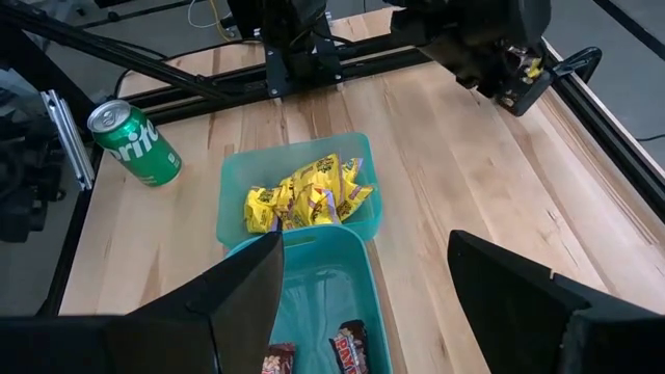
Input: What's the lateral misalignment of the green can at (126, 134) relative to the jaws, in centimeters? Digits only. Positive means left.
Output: 27.6
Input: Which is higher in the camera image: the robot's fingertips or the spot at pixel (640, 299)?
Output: the robot's fingertips
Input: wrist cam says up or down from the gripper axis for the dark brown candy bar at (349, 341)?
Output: down
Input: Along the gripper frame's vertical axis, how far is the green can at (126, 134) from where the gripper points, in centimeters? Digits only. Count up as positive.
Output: -3.0
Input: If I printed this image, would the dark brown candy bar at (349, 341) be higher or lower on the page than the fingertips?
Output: lower
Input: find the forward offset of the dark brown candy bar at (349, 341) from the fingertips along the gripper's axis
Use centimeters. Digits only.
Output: 16.6
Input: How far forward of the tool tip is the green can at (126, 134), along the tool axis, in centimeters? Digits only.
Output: 31.6
